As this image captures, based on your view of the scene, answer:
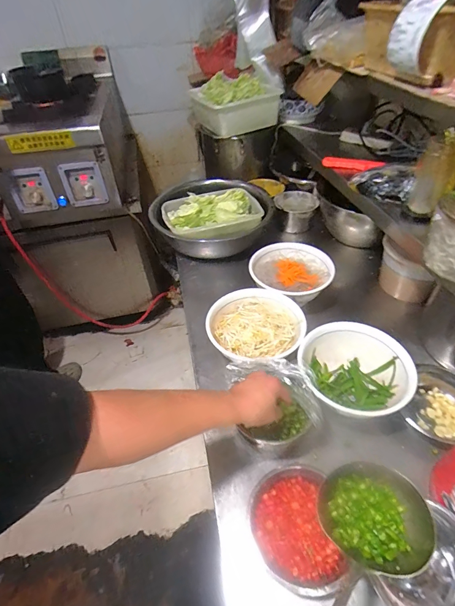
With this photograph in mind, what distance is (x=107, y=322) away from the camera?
1.867m

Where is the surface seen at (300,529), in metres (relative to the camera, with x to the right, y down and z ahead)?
(0.114, 0.355, 0.534)

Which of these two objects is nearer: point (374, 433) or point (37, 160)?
point (374, 433)

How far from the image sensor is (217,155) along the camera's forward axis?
4.234 feet

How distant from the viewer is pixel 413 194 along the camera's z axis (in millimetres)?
732

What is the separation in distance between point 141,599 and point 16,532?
0.539 meters

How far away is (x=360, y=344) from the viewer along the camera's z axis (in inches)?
29.03

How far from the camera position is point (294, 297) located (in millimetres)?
839

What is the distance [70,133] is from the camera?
3.592 feet

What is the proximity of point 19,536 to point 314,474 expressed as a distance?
127.6cm

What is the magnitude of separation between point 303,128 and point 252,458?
1.147 m

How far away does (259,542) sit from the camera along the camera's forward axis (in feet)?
1.672

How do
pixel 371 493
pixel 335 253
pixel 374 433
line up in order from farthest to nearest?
1. pixel 335 253
2. pixel 374 433
3. pixel 371 493

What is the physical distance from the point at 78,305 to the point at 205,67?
1332 millimetres

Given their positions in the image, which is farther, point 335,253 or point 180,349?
point 180,349

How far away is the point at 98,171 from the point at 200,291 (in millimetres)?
615

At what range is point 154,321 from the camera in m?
2.028

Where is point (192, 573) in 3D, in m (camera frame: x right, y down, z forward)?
(-0.115, 0.904, 1.140)

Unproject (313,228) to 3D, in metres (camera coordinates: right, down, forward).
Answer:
(0.298, -0.260, 1.194)

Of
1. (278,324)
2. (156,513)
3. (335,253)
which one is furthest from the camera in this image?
(156,513)

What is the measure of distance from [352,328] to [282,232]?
59.3 cm

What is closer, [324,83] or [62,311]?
[324,83]

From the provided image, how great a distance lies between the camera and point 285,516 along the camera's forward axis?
0.545m
